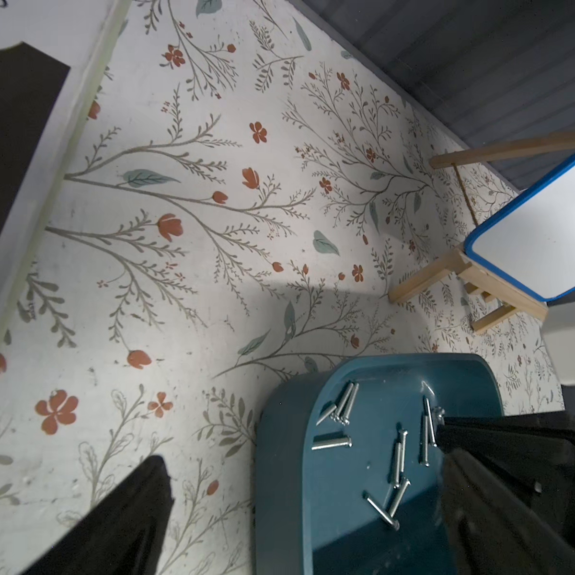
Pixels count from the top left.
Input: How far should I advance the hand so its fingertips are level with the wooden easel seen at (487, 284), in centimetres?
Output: 18.4 cm
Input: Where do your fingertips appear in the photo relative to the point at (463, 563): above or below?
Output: above
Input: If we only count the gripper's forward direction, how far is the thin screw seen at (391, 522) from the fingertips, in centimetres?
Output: 8.8 cm
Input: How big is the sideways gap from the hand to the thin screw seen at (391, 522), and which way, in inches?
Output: 2.8 in to the right
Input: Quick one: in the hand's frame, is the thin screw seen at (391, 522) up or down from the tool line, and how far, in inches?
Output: 7.2 in down
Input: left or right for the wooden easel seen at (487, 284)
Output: right
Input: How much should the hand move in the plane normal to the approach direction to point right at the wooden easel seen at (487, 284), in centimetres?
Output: 15.8 cm to the right and 3.5 cm down
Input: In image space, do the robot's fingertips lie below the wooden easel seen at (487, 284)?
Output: yes
